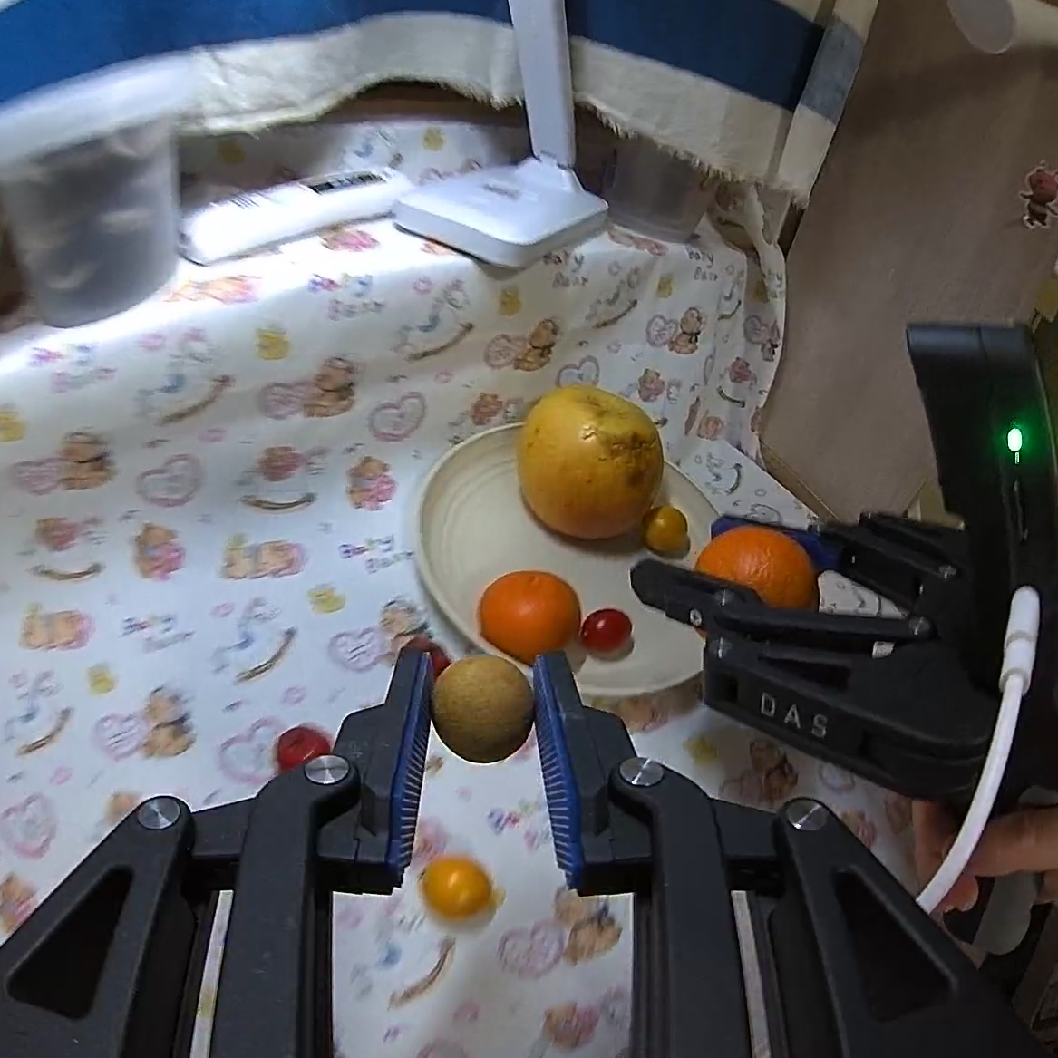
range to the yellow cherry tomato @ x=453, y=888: 17.9 cm
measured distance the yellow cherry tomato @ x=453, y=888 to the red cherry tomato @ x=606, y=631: 14.4 cm
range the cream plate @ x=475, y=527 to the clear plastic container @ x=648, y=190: 25.7 cm
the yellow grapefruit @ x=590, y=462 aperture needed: 8.3 cm
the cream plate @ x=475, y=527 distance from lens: 32.6 cm
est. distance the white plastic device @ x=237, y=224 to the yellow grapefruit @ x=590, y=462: 21.9 cm
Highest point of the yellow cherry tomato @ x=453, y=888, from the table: 2.3 cm
